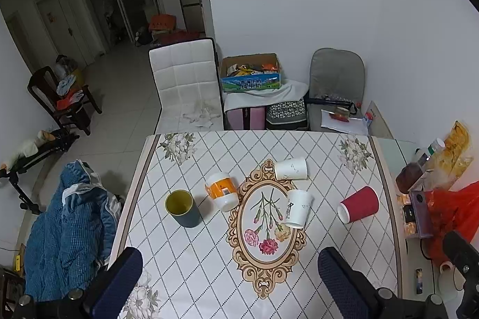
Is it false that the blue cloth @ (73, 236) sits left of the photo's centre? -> no
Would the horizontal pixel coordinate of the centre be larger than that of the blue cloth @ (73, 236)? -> yes
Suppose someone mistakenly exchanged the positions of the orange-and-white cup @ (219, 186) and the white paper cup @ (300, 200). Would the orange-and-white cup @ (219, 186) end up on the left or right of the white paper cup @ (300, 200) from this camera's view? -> right
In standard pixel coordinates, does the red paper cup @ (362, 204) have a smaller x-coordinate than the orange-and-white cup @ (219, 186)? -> no
